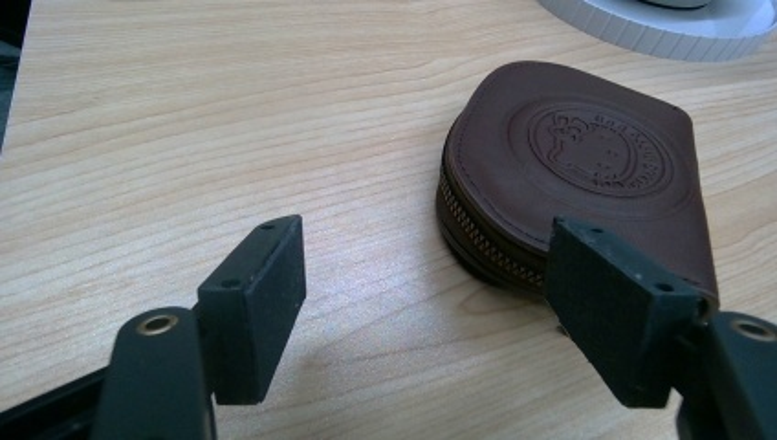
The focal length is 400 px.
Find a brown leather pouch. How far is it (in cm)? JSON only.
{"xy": [570, 147], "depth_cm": 13.8}
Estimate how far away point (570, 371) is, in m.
0.12
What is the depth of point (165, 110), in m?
0.17
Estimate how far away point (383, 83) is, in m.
0.20
